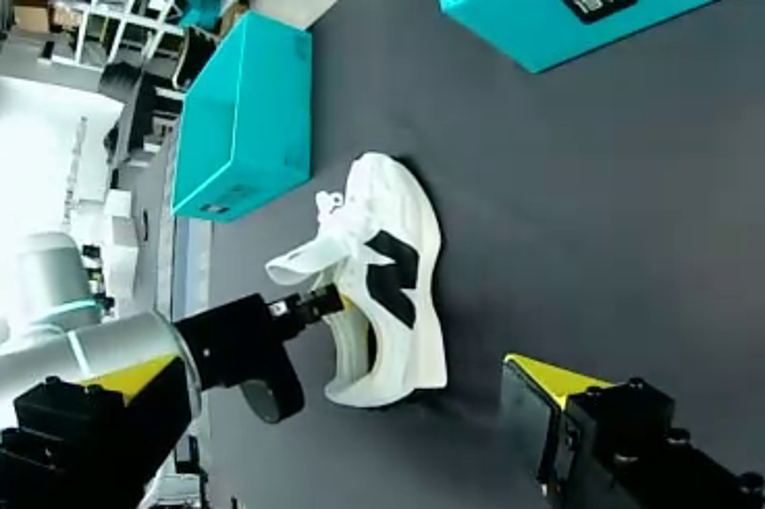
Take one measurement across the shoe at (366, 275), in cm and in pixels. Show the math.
Real span: about 23.4 cm
Edges: (328, 194), (420, 388)
Span in pixels = sqrt((420 - 328)^2 + (388 - 194)^2) = 215 px
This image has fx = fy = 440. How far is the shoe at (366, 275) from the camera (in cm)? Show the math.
Distance from the camera = focal length * real span / span in pixels = 440 * 23.4 / 215 = 47.9 cm
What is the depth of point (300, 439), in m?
0.633
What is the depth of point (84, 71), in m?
4.244
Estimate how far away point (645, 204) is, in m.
0.291
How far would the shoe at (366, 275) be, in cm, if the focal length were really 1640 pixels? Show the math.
Distance from the camera = focal length * real span / span in pixels = 1640 * 23.4 / 215 = 178.5 cm
